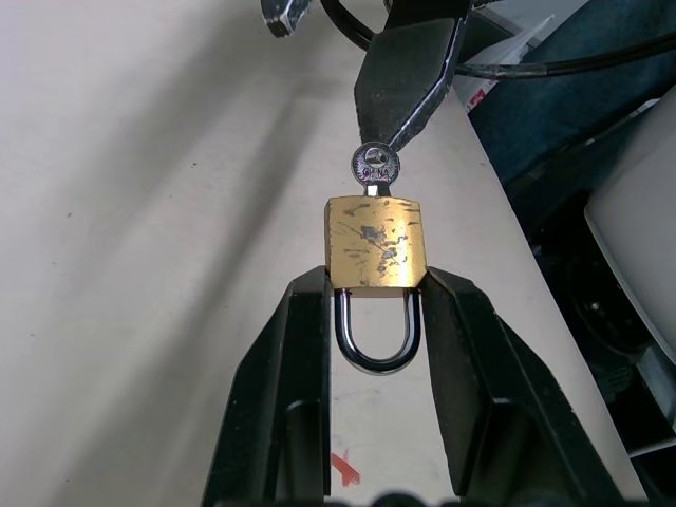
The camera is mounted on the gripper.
Prompt: For the point at x=185, y=390 and the key at pixel x=374, y=168, which is farther from the camera? Format: JSON
Response: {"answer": "point at x=185, y=390"}

Prompt: quick q: the point at x=183, y=240 under 35 centimetres from the cam? Format: JSON
Response: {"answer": true}

Prompt: depth from camera for the padlock at pixel x=374, y=240
Use centimeters. Format: JSON
Response: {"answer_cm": 9.0}

Prompt: Compare the point at x=58, y=388 with the point at x=310, y=89: which one is closer to the camera? Format: JSON
Response: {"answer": "point at x=58, y=388"}

Prompt: Give the 3D distance separating the key at pixel x=374, y=168 and the padlock at pixel x=374, y=240. Use centimeters. Format: JSON
Response: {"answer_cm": 2.1}

Prompt: Distance of the point at x=185, y=390 relative to the point at x=433, y=371? Use centimeters. Format: JSON
Response: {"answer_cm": 8.9}

Prompt: Which one's further back, the point at x=433, y=371 or the point at x=230, y=296? Format: JSON
Response: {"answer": "point at x=230, y=296"}

Prompt: What is the depth value of the point at x=502, y=377? Use centimeters. Format: JSON
Response: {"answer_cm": 6.3}

